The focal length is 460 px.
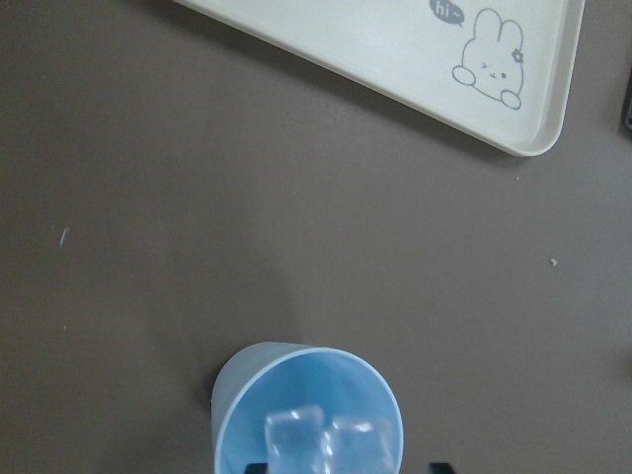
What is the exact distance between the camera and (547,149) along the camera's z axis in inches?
13.23

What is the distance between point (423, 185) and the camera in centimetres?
29.6

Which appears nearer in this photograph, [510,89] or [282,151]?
[282,151]

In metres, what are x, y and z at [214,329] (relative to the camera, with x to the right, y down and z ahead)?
(-0.054, 0.048, 0.245)

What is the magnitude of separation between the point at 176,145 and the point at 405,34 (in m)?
0.165

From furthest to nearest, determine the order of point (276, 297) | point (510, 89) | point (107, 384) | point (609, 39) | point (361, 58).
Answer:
point (609, 39) → point (510, 89) → point (361, 58) → point (276, 297) → point (107, 384)

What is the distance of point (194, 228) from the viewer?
24.4 centimetres

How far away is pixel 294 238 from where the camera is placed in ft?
0.864

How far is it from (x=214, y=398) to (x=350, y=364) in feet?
0.232

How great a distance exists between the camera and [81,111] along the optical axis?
0.749 ft

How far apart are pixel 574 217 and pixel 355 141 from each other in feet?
0.602

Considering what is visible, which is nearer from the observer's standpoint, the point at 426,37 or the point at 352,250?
the point at 352,250

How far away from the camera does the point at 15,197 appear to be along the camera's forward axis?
21.6 centimetres

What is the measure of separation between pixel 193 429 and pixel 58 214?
12.7cm

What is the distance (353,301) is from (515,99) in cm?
19.0

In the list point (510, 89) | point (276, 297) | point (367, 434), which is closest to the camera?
point (367, 434)

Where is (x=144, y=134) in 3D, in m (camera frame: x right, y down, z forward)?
(-0.089, -0.054, 0.238)

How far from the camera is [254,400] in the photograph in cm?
24.4

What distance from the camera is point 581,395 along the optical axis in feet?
1.095

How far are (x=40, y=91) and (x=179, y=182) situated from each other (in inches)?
3.03

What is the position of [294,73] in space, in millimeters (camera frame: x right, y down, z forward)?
(-13, -97, 269)

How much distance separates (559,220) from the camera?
0.336 meters

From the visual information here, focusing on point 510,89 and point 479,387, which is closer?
point 479,387
